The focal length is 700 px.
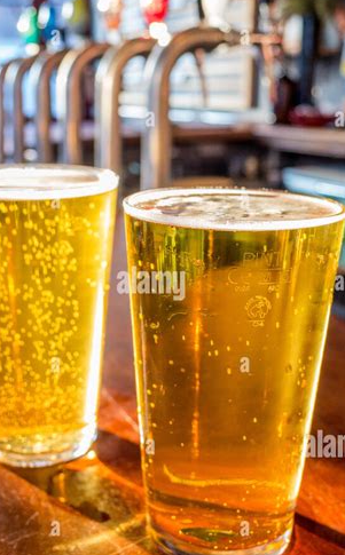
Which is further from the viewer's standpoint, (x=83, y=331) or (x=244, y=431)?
(x=83, y=331)

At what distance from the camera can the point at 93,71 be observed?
444cm

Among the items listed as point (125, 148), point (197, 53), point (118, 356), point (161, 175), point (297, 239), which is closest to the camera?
point (297, 239)

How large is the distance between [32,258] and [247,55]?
7145 millimetres

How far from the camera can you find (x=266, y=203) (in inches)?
23.0

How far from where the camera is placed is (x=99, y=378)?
733mm

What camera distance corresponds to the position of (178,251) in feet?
1.66

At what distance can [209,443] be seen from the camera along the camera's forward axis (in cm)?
53

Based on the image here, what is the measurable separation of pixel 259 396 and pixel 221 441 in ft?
0.15

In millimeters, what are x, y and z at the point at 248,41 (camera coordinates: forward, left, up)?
(1658, -175, 547)

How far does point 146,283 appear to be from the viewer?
54 cm

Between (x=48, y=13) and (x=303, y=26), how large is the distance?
3267 millimetres

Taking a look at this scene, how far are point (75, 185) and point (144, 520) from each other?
317 millimetres

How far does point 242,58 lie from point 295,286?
24.3 feet

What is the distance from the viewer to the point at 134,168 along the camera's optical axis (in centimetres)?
512

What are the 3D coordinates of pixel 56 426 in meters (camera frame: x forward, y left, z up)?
(0.70, 0.12, -0.15)

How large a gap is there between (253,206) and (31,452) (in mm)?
332

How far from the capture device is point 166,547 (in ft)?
1.82

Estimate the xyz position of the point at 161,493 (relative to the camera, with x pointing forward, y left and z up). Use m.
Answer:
(0.56, 0.01, -0.18)

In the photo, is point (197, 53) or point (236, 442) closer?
point (236, 442)

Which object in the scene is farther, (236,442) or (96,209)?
(96,209)

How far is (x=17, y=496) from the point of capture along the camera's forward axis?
62 cm

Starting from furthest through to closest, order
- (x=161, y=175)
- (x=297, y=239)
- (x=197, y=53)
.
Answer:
(x=197, y=53)
(x=161, y=175)
(x=297, y=239)
